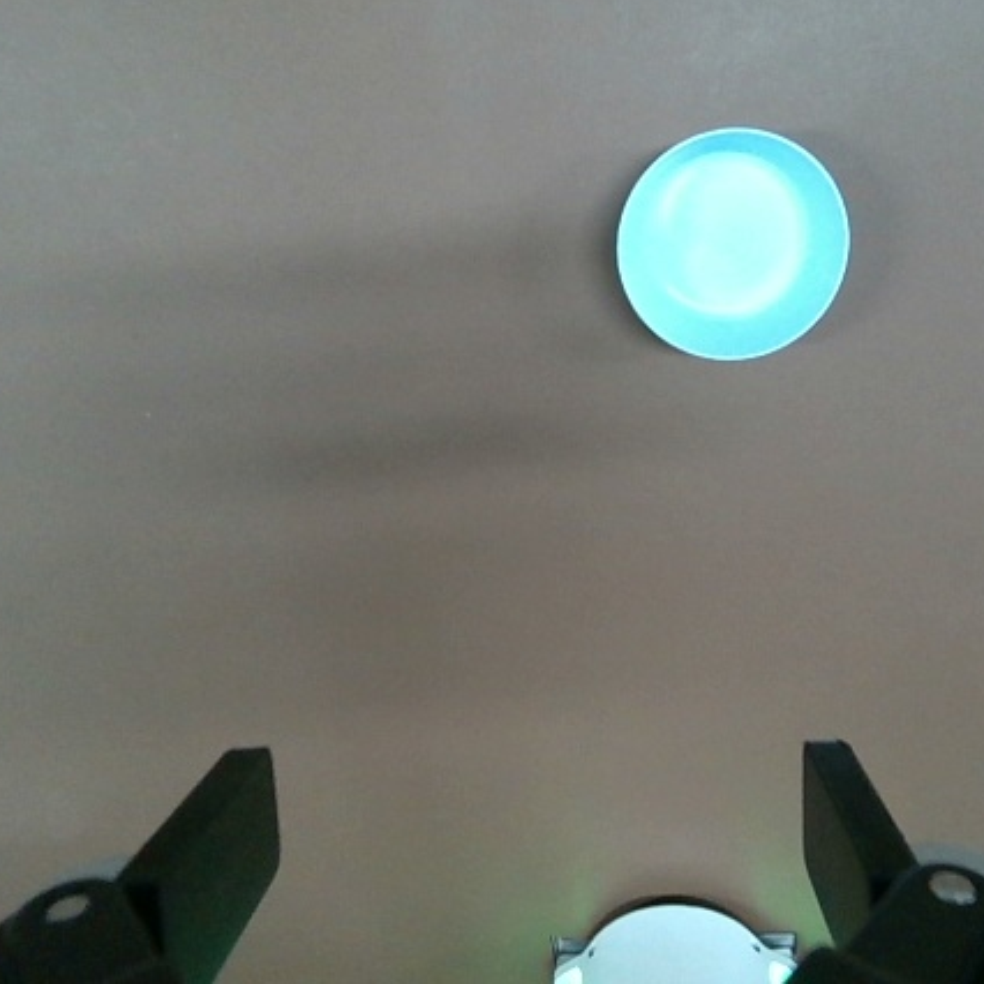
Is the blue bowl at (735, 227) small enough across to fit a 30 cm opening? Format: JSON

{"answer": true}

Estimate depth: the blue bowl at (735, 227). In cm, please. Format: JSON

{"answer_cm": 49.9}

